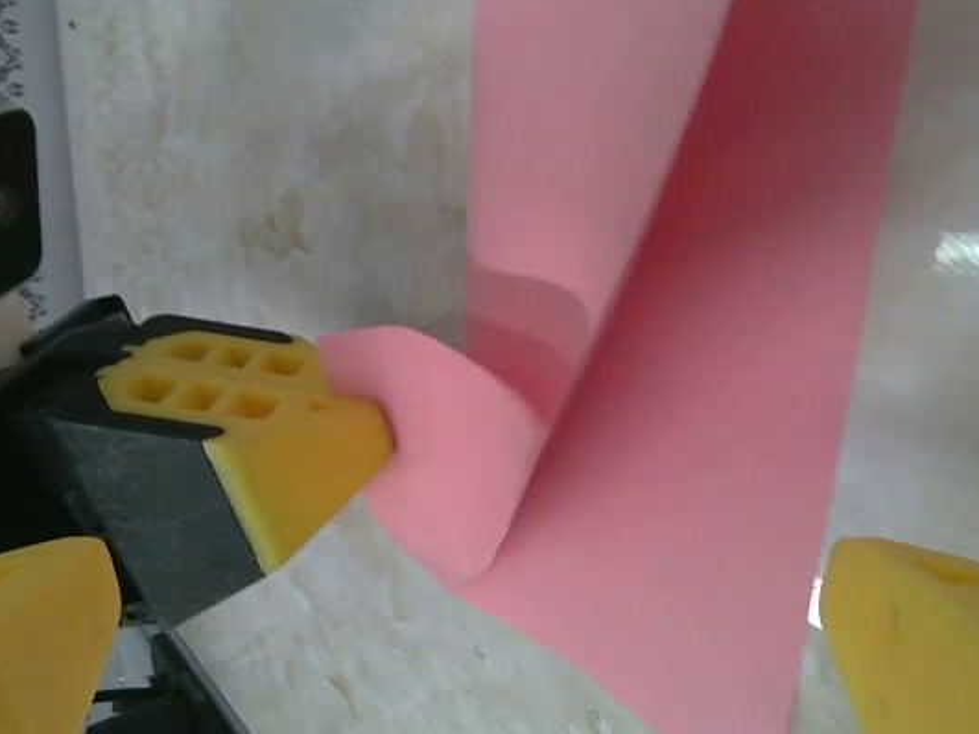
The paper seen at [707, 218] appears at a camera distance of 14.0 centimetres.
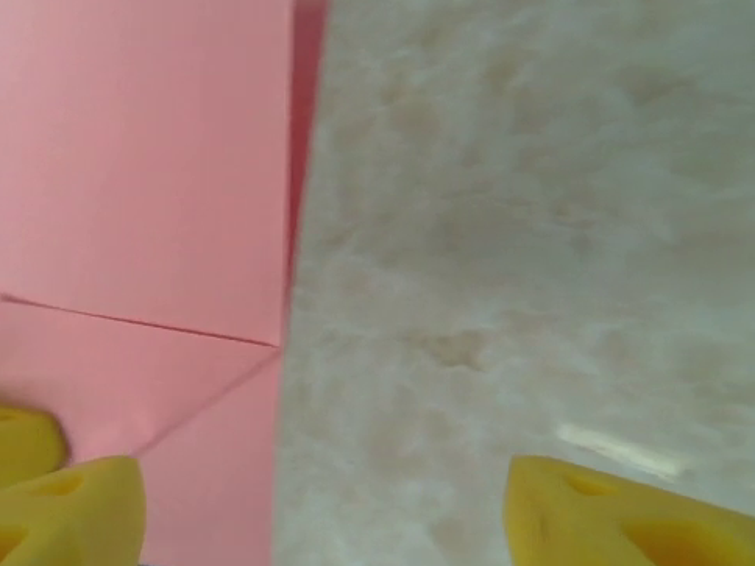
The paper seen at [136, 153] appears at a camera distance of 15.6 centimetres.
